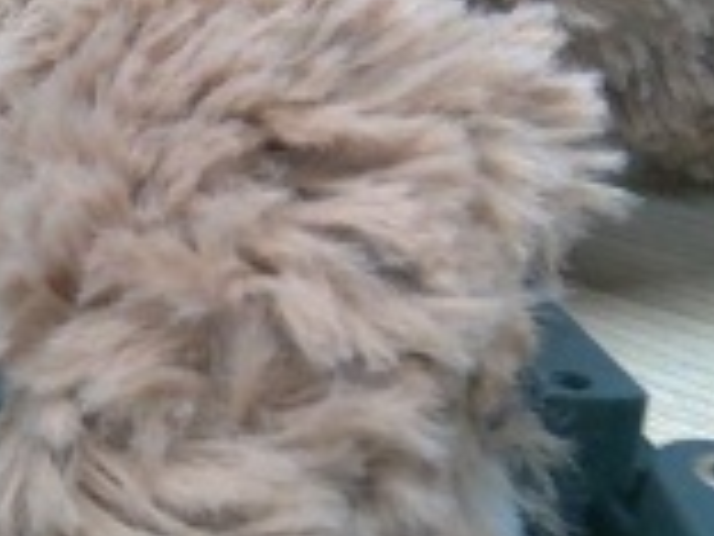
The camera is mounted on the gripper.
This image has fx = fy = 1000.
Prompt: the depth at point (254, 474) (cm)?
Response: 6.8cm.

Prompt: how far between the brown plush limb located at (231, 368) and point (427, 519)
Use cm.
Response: 1.7cm.

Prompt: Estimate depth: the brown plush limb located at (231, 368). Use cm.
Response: 7.1cm.

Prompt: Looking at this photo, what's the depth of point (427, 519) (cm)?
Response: 7.1cm.

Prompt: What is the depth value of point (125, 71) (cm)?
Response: 8.3cm.

